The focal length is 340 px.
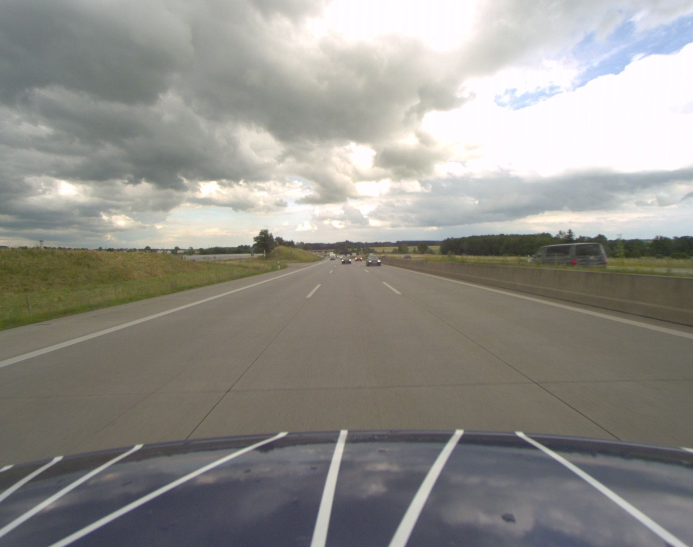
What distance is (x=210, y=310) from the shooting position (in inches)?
445

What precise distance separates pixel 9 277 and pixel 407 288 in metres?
34.2

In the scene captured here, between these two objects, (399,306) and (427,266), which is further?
(427,266)

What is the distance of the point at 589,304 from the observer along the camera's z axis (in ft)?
29.9

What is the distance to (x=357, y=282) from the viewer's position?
2046 centimetres

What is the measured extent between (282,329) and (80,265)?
43.4 metres

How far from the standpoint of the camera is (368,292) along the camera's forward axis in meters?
14.9

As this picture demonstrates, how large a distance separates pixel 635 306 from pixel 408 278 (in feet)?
48.1

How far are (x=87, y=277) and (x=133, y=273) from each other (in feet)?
25.2

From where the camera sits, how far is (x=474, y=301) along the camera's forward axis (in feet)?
37.2

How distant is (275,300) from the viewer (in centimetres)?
1324

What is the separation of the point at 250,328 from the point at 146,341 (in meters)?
2.15

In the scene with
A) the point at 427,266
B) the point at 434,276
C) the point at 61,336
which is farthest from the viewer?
the point at 427,266

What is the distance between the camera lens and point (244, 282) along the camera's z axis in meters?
22.8

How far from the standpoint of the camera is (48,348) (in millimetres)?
6829

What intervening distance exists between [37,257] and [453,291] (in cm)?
4382

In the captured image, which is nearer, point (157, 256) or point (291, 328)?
point (291, 328)

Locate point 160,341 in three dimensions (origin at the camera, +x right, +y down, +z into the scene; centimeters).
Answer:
(-387, 140, 717)

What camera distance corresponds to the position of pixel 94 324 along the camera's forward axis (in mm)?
9352

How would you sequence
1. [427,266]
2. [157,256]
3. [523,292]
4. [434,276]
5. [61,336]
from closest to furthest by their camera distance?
[61,336], [523,292], [434,276], [427,266], [157,256]

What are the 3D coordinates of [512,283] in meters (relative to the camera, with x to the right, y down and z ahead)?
(6.56, 0.39, 13.56)

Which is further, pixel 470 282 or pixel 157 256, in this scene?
pixel 157 256

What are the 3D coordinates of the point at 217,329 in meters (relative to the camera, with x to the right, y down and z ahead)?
(-3.07, 1.33, 8.17)
